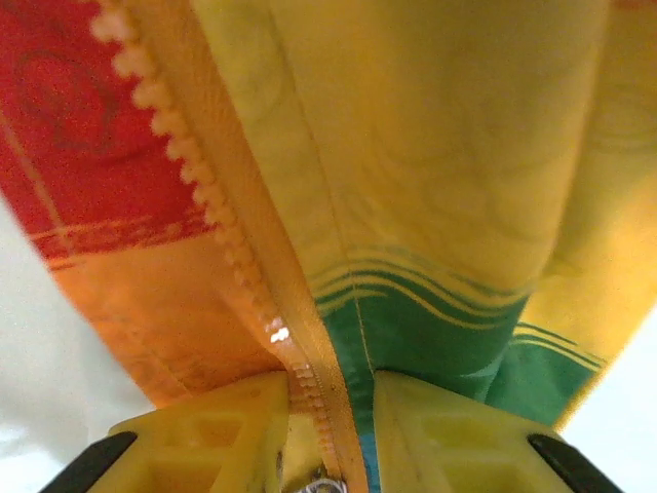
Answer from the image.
How far back from the lens is the zipper teeth seen at [236, 247]?
1. 32 mm
2. 60 mm
3. 9 mm
4. 17 mm
=> 2.
Quick one: depth of the surface at [457, 454]?
1. 38 mm
2. 59 mm
3. 24 mm
=> 2.
Depth to the surface at [527, 329], please.
1. 39 mm
2. 80 mm
=> 2.
Camera distance of the surface at [231, 379]?
1. 80 mm
2. 48 mm
=> 1.
how far is the surface at [187, 276] from the surface at [231, 379] in real life
1. 17 mm
2. 29 mm
=> 2.
Let me know the depth of the surface at [286, 288].
1. 143 mm
2. 67 mm
=> 2.
Can you tell how far the surface at [187, 276] is from the camera?
1. 62 mm
2. 42 mm
3. 20 mm
4. 29 mm
=> 1.
